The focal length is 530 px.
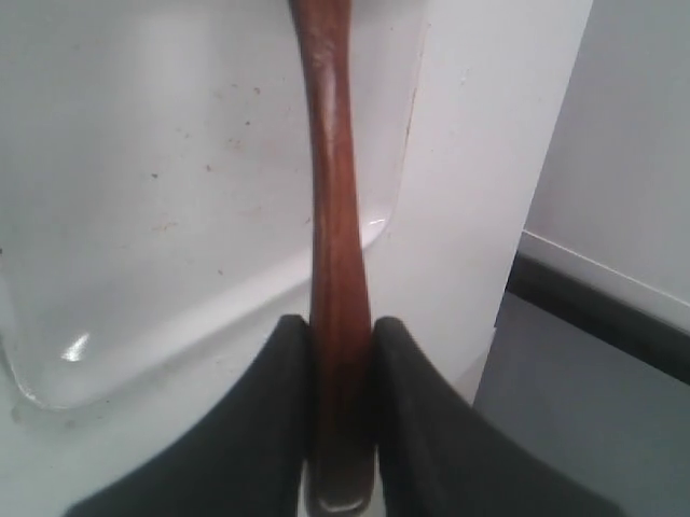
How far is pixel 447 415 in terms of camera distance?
7.9 centimetres

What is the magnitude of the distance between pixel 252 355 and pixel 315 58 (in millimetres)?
265

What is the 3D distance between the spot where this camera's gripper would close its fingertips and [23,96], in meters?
0.152

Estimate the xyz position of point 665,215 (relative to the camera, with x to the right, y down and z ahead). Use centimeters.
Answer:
(58.6, -3.3, 97.8)

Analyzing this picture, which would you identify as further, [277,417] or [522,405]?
[522,405]

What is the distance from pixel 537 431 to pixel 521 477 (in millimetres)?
1205

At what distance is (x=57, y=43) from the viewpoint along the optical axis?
0.620 feet

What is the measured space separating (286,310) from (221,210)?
0.101m

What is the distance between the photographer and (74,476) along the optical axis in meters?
0.265

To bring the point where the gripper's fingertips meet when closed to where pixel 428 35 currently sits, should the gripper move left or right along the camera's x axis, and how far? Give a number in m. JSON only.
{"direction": "right", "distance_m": 0.058}

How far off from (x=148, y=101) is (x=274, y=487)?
0.641 feet

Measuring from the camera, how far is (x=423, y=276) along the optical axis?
19.70 inches

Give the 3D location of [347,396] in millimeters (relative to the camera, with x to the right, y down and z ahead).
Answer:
(1, 32, 104)

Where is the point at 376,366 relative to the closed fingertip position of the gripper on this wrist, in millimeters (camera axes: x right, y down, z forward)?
(7, -6, -18)

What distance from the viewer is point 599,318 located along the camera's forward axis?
3.778 ft

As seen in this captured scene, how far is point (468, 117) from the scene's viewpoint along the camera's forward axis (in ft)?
1.491

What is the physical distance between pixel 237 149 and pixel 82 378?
0.427ft

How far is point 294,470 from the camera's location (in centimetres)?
8.5

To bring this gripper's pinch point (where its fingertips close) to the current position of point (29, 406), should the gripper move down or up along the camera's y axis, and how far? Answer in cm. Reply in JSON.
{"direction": "down", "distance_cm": 4.3}

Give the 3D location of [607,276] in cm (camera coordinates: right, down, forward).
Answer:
(54.3, 8.7, 110.6)

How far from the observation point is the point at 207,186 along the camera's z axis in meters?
0.262

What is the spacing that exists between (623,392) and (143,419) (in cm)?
103.5

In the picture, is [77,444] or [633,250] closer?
[77,444]

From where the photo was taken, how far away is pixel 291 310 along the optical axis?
353mm

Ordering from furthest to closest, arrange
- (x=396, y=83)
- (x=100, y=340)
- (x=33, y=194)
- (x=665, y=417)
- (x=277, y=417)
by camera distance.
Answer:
(x=665, y=417), (x=396, y=83), (x=100, y=340), (x=33, y=194), (x=277, y=417)

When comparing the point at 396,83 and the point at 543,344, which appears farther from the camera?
the point at 543,344

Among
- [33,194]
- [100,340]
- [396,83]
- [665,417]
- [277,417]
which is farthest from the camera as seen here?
[665,417]
